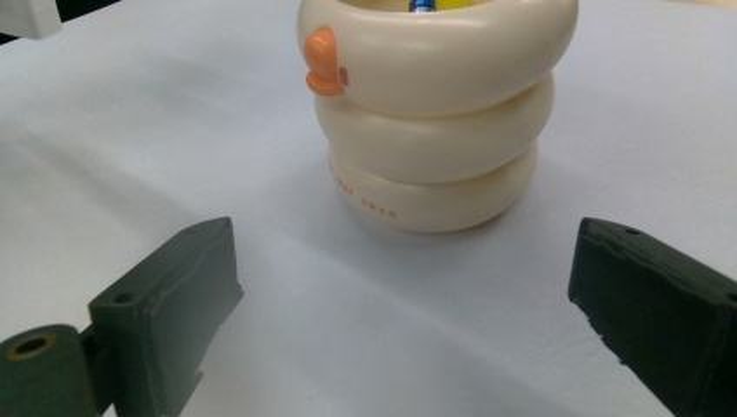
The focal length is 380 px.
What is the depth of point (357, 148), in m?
0.148
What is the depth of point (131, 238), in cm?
19.8
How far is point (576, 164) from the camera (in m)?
0.200
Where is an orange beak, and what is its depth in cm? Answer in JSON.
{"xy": [325, 65], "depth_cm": 12.3}
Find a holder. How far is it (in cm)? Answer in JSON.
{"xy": [435, 113], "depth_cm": 12.6}
